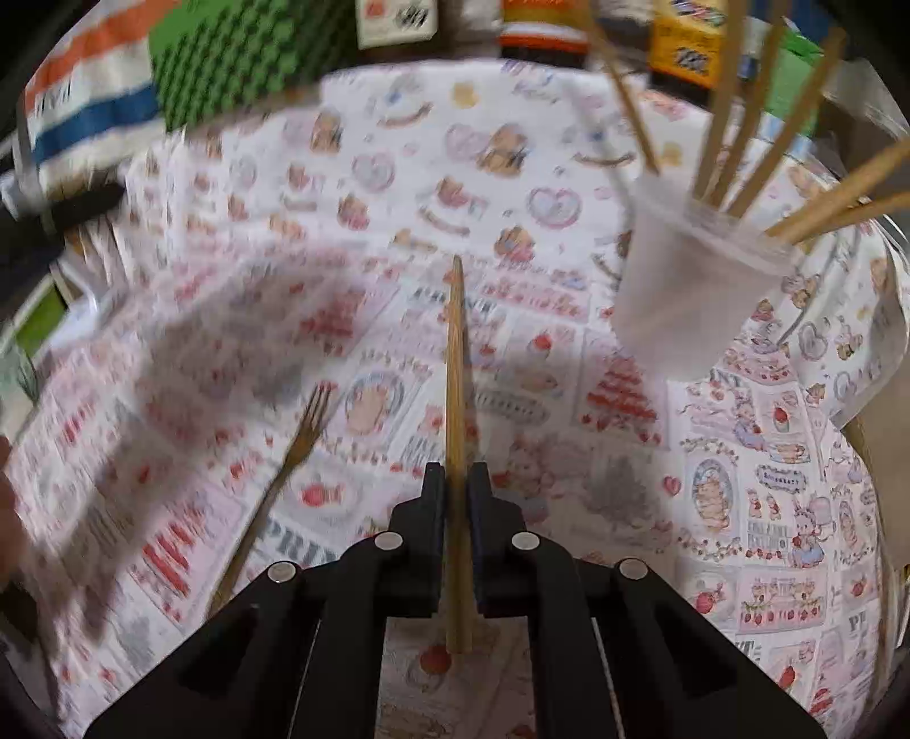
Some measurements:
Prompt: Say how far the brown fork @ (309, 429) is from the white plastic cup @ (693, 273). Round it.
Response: 19 cm

